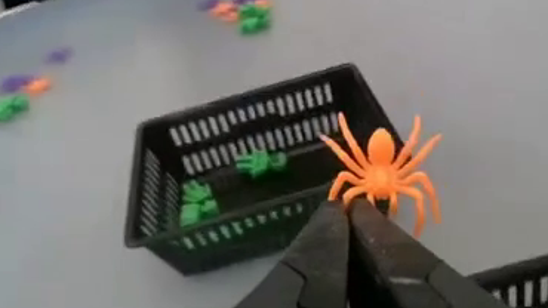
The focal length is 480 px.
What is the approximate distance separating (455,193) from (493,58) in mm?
155

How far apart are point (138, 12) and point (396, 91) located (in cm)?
39.8

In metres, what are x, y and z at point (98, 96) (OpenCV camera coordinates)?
(-0.175, -0.057, 0.490)

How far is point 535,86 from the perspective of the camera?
34.7 centimetres

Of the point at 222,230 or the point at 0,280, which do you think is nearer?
the point at 222,230

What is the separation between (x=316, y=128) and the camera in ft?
1.106

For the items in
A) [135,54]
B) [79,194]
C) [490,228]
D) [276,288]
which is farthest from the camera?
[135,54]

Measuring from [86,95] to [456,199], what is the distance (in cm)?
37.8

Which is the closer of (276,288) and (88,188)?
(276,288)

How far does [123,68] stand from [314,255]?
19.38 inches

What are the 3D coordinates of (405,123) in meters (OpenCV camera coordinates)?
(0.098, -0.023, 0.352)

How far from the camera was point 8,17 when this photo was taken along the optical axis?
2.388 feet

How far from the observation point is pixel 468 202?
0.939 ft

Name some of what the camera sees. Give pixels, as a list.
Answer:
- orange plastic spider [381,171]

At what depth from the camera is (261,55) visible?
0.477 metres

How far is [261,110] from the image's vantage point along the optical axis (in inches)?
12.98

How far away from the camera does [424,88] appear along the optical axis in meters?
0.378

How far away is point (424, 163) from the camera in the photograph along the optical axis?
31.8 centimetres
